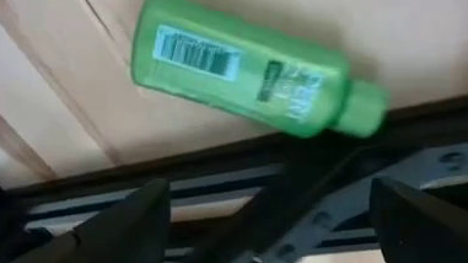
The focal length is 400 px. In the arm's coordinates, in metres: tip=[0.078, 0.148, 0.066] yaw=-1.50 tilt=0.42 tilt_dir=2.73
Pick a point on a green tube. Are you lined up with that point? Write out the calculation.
Green tube: at (249, 66)
Spot straight below the gripper: (299, 82)
Error right in the picture ≈ -0.019 m
Error up in the picture ≈ 0.005 m
Picture right, in the arm's axes = (cos(yaw), sin(yaw)) = (cos(-1.50), sin(-1.50)) = (0.071, -0.997)
Picture up, in the arm's axes = (-sin(yaw), cos(yaw)) = (0.997, 0.071)
Move = error right × picture right + error up × picture up = -0.019 × (0.071, -0.997) + 0.005 × (0.997, 0.071) = (0.004, 0.019) m
New position = tip + move = (0.078, 0.148) + (0.004, 0.019) = (0.082, 0.167) m
Distance to move = √(0.004² + 0.019²) = 0.019 m
Lined up (within 0.02 m)? 0.019 < 0.02, so yes
